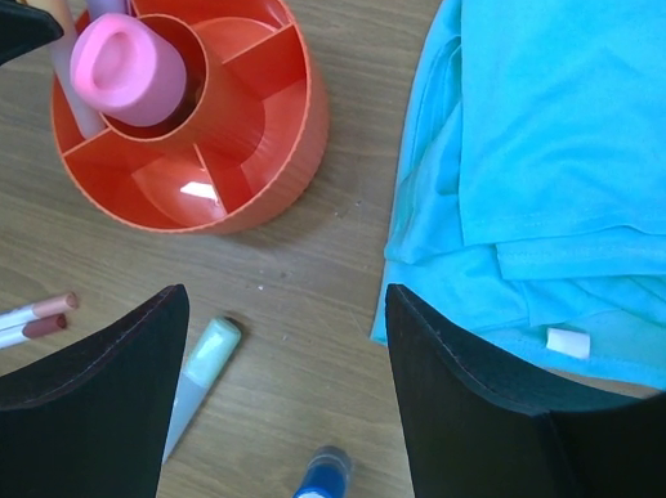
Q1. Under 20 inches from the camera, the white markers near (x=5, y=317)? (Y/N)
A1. Y

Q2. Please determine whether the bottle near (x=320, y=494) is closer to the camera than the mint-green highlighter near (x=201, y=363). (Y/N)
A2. Y

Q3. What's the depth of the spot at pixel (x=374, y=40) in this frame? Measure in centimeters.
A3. Estimated at 33.9 centimeters.

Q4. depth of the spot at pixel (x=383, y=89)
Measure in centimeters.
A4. Roughly 33.8 centimeters.

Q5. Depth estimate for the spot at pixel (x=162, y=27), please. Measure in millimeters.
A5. Roughly 239 millimeters from the viewpoint.

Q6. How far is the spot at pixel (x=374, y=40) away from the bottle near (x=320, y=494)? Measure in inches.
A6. The distance is about 11.2 inches.

